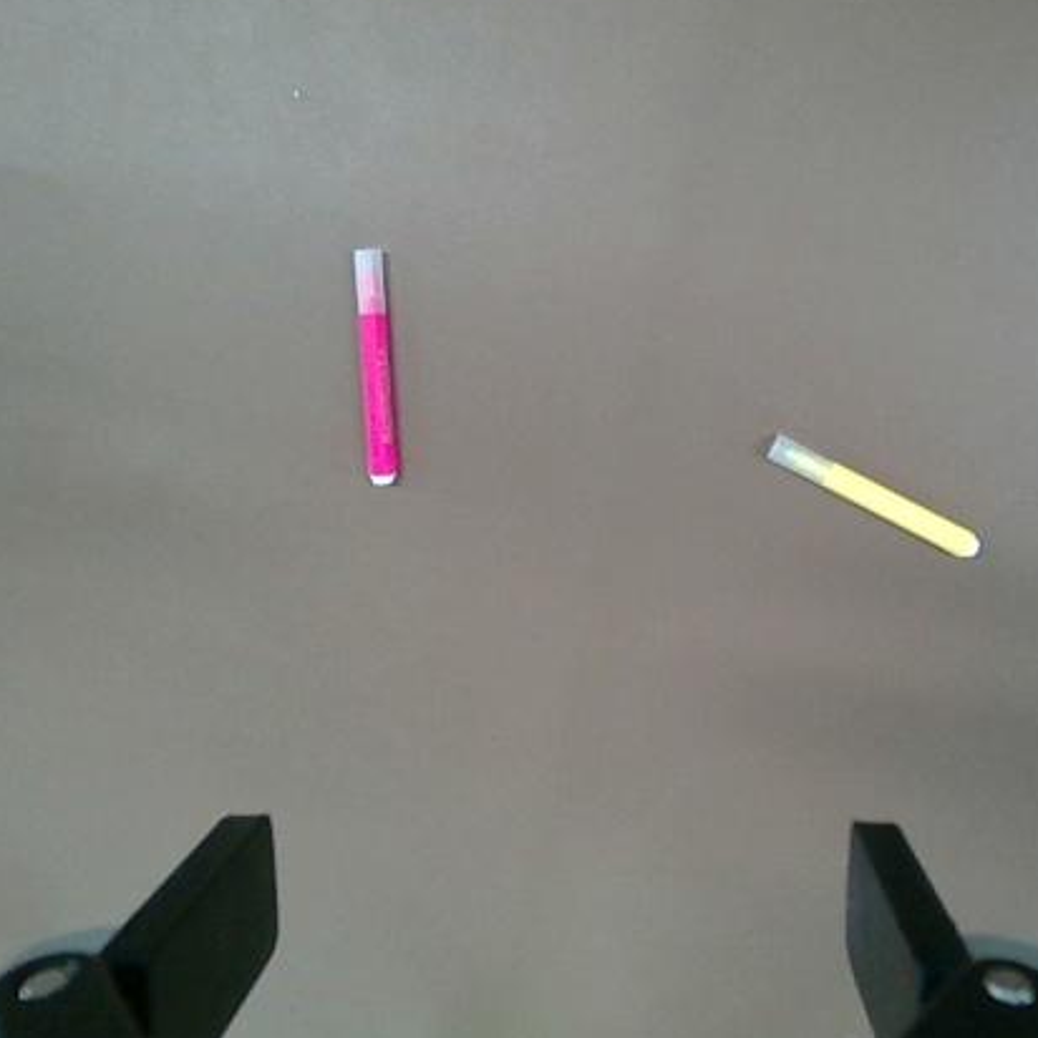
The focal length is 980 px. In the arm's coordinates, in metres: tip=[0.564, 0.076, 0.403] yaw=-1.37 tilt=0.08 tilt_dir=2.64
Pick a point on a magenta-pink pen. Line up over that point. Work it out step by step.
Magenta-pink pen: pixel (366, 260)
Going straight down, the gripper lands at: (650, 467)
Gap right in the picture: about -0.155 m
Gap up in the picture: about 0.118 m
Picture right, in the arm's axes = (cos(yaw), sin(yaw)) = (cos(-1.37), sin(-1.37)) = (0.199, -0.980)
Picture up, in the arm's axes = (-sin(yaw), cos(yaw)) = (0.980, 0.199)
Move = gap right * picture right + gap up * picture up = -0.155 * (0.199, -0.980) + 0.118 * (0.980, 0.199) = (0.085, 0.175) m
New position = tip + move = (0.564, 0.076) + (0.085, 0.175) = (0.649, 0.251) m
Length of the move = sqrt(0.085^2 + 0.175^2) = 0.195 m
Lined up before moving (within 0.02 m)? 0.195 >= 0.02, so no
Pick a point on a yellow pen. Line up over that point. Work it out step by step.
Yellow pen: pixel (797, 459)
Going straight down, the gripper lands at: (650, 467)
Gap right in the picture: about 0.084 m
Gap up in the picture: about 0.004 m
Picture right, in the arm's axes = (cos(yaw), sin(yaw)) = (cos(-1.37), sin(-1.37)) = (0.199, -0.980)
Picture up, in the arm's axes = (-sin(yaw), cos(yaw)) = (0.980, 0.199)
Move = gap right * picture right + gap up * picture up = 0.084 * (0.199, -0.980) + 0.004 * (0.980, 0.199) = (0.021, -0.082) m
New position = tip + move = (0.564, 0.076) + (0.021, -0.082) = (0.585, -0.006) m
Length of the move = sqrt(0.021^2 + (-0.082)^2) = 0.085 m
Lined up before moving (within 0.02 m)? 0.085 >= 0.02, so no
